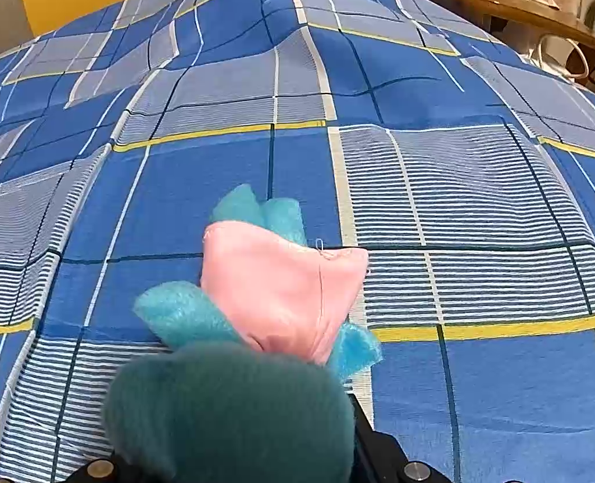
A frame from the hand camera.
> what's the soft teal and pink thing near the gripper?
a plush toy
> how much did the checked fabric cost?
i can't tell its price from the photo.
> What depth would a depth sensor at the camera report for the blue checked sheet near <493, 202> in cm? No need to be exact. Leave out the unit.
19
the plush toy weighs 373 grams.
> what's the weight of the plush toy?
373 grams
> nearer the camera? point <86, 203> or point <111, 374>
point <111, 374>
> Can you tell if point <65, 118> is closer to the camera than point <358, 217>? (yes/no)
no
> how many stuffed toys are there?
just one
> The plush toy near <243, 422> and point <232, 278>: which one is nearer to the camera?
plush toy near <243, 422>
